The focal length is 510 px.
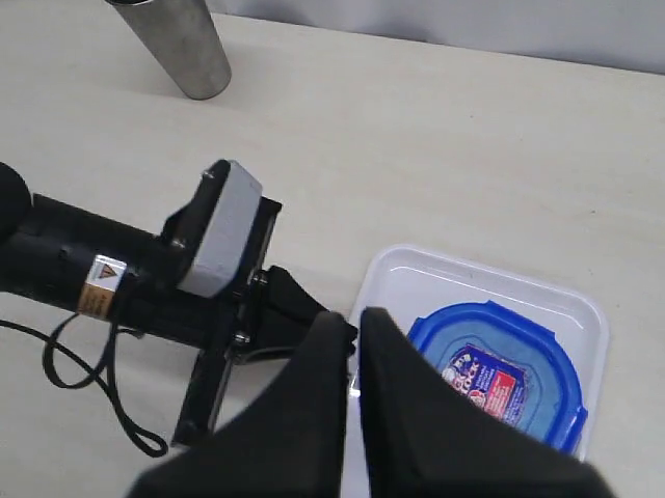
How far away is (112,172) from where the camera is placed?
1.847 ft

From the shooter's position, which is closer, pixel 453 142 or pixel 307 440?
pixel 307 440

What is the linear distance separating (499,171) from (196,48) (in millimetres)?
324

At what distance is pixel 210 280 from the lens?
0.26m

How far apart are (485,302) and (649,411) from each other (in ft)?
0.45

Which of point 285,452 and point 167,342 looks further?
point 167,342

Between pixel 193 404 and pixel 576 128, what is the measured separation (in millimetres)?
424

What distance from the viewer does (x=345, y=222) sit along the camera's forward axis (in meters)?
0.49

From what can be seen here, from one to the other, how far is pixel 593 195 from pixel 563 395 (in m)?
0.19

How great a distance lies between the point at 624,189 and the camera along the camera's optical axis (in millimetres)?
459

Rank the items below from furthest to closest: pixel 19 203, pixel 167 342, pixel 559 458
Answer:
pixel 167 342 → pixel 19 203 → pixel 559 458

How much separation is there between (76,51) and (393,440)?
726 millimetres

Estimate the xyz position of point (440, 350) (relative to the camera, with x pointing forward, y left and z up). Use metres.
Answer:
(0.388, -0.081, -0.091)

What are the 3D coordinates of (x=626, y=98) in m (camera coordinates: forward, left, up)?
(0.498, -0.283, 0.127)

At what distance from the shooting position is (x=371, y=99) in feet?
1.80

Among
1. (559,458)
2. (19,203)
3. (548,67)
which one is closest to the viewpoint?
(559,458)

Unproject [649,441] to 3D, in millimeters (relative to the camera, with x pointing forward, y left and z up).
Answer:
(374, -230, -154)

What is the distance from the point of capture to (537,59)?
0.54 metres

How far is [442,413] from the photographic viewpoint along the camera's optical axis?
0.235 ft

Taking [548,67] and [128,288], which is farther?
[548,67]

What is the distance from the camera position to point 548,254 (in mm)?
445

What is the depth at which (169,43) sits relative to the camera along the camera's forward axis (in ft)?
1.66

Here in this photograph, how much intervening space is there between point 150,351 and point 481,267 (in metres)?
0.30
